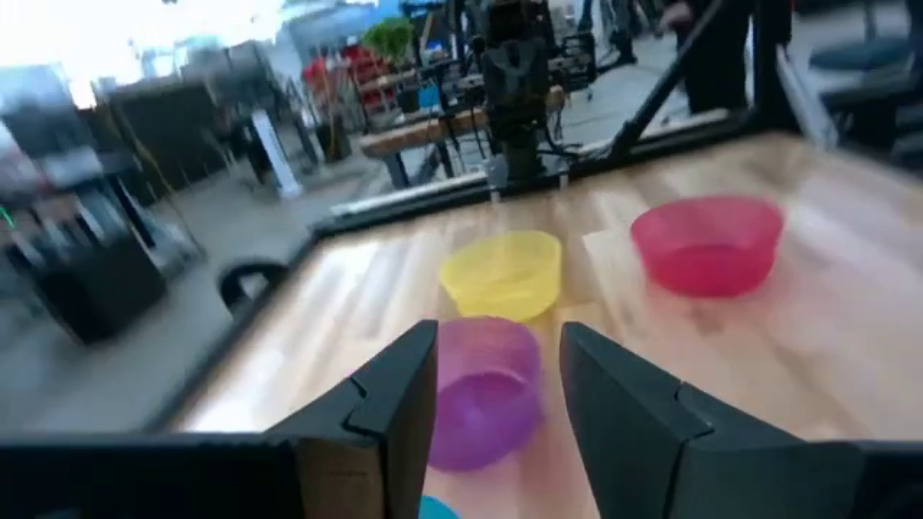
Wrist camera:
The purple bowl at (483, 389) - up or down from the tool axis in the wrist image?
down
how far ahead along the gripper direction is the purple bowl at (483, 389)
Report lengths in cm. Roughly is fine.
approx. 21 cm
